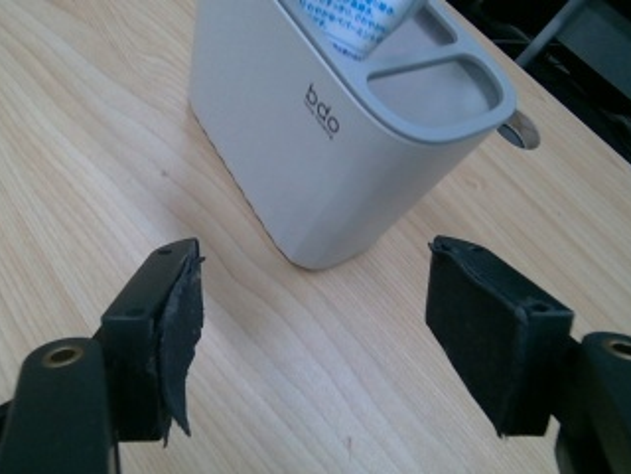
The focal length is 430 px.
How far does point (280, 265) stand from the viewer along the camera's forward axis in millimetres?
230

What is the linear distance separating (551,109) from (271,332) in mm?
355

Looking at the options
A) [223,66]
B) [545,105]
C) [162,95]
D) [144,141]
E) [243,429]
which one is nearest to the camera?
[243,429]

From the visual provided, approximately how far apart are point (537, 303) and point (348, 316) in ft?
0.53

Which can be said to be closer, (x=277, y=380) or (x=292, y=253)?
(x=277, y=380)

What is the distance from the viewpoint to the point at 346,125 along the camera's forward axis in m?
0.15

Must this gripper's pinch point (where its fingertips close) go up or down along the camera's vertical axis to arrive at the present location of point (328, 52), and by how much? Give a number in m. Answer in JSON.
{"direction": "up", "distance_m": 0.071}

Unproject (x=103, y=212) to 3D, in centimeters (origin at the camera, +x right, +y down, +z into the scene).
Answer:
(-10.7, -1.2, 20.8)

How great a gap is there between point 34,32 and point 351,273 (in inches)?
9.44

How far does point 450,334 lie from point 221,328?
0.439 ft

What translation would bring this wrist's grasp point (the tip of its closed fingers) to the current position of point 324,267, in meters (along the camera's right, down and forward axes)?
(0.005, 0.010, 0.119)

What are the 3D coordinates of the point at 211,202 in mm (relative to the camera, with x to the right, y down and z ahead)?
(-57, -19, 233)

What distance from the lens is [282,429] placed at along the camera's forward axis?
0.19 m

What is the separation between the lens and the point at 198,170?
0.24m

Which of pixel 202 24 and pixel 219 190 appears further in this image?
pixel 219 190

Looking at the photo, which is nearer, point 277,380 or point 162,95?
point 277,380

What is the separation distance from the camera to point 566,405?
0.07 m

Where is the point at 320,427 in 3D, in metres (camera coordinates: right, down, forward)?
(0.002, 0.088, 0.197)

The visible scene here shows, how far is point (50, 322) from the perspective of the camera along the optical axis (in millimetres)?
176

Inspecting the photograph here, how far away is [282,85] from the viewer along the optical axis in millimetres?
173

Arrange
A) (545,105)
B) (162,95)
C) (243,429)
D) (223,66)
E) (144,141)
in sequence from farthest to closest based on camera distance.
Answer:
(545,105) > (162,95) > (144,141) > (223,66) > (243,429)

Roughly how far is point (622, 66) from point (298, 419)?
1.68m

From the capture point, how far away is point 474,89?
0.607 ft

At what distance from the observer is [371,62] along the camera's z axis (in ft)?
0.51

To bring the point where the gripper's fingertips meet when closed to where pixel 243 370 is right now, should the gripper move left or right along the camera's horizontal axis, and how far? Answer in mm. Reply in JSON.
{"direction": "left", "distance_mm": 33}

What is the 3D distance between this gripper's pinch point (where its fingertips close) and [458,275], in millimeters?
38

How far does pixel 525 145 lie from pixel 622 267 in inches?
4.99
